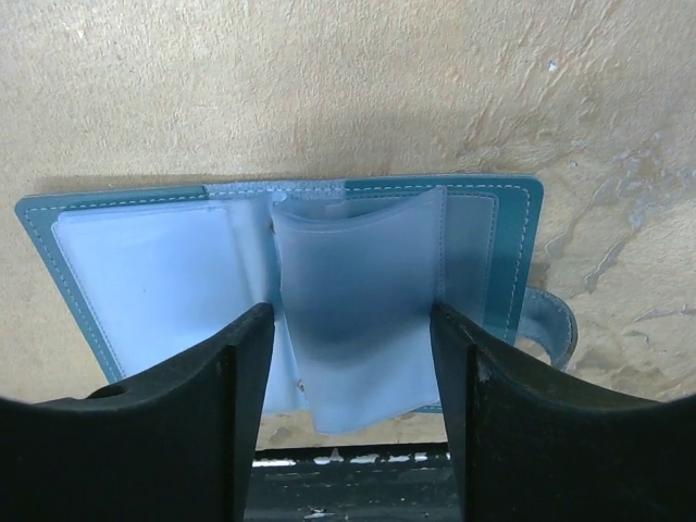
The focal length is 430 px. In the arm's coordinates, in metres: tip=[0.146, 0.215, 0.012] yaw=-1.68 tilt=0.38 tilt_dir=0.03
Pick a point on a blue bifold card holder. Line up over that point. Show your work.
Blue bifold card holder: at (156, 266)
Going straight down, the gripper lands at: (351, 312)
Offset right in the picture ≈ -0.065 m
Offset up in the picture ≈ 0.018 m
Picture right, in the arm's axes = (cos(yaw), sin(yaw)) = (cos(-1.68), sin(-1.68)) = (-0.109, -0.994)
Picture up, in the arm's axes = (-sin(yaw), cos(yaw)) = (0.994, -0.109)
Move = offset right * picture right + offset up * picture up = -0.065 * (-0.109, -0.994) + 0.018 * (0.994, -0.109) = (0.025, 0.063) m
Goal = tip + move = (0.146, 0.215) + (0.025, 0.063) = (0.171, 0.278) m
Distance to move = sqrt(0.025^2 + 0.063^2) = 0.068 m
Lined up before the move (within 0.02 m)? 0.068 >= 0.02, so no
